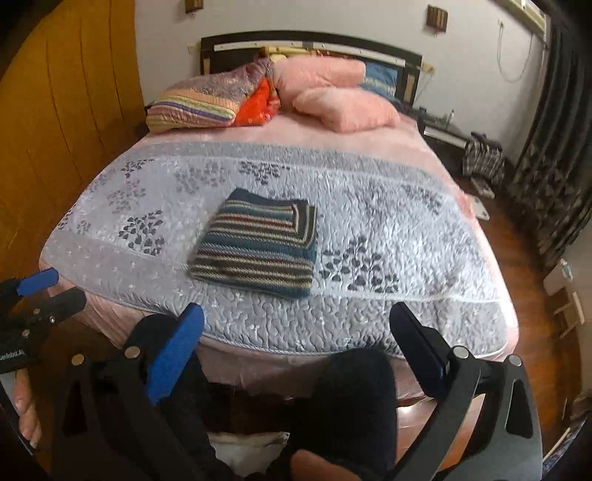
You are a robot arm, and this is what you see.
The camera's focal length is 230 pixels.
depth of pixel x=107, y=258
The camera is 447 mm from pixel x=107, y=258.
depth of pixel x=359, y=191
The camera is 681 mm from pixel x=359, y=191.
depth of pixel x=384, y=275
The camera is 483 mm from pixel x=384, y=275.
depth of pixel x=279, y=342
The camera is 370 mm from pixel x=279, y=342.
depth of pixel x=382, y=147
The camera is 944 mm from pixel x=382, y=147.
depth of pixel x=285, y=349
The camera is 370 mm from pixel x=285, y=349.
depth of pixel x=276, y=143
That's 882 mm.
